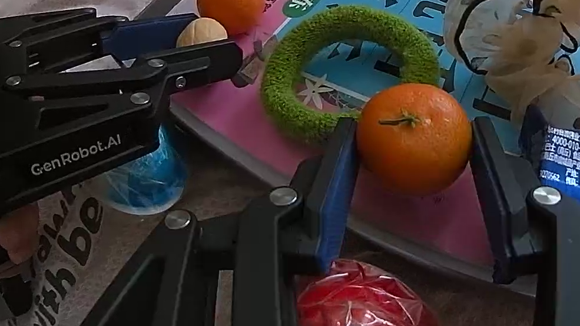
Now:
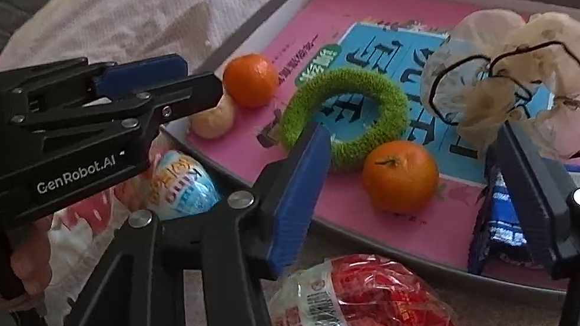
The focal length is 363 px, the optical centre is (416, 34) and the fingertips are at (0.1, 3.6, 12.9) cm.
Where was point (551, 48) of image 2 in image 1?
out of view
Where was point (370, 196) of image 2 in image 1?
[370, 171]
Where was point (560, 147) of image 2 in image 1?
out of view
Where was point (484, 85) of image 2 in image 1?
[525, 25]
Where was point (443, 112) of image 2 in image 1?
[469, 55]
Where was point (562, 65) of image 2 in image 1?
out of view
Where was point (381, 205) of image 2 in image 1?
[388, 184]
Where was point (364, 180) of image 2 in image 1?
[360, 148]
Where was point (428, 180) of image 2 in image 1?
[462, 148]
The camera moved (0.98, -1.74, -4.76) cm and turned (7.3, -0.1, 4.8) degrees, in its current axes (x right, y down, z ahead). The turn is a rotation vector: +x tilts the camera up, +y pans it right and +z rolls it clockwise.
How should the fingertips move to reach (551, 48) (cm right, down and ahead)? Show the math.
Same point in image 1: out of view, so can't triangulate
Depth ≈ 18.0 cm
Right of the camera ≈ 7.0 cm
Down from the camera ≈ 0.7 cm
From the fingertips = (right, down, depth) − fingertips = (7.0, 0.7, 18.0) − (0.1, 3.6, 12.9) = (6.9, -2.9, 5.1) cm
Between the fingers? no
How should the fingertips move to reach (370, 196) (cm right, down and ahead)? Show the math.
Same point in image 1: (370, 171)
Lens distortion: too large to triangulate
Depth ≈ 16.6 cm
Right of the camera ≈ -2.3 cm
Down from the camera ≈ 8.0 cm
From the fingertips = (right, down, depth) − fingertips = (-2.3, 8.0, 16.6) − (0.1, 3.6, 12.9) = (-2.4, 4.4, 3.7) cm
Between the fingers? no
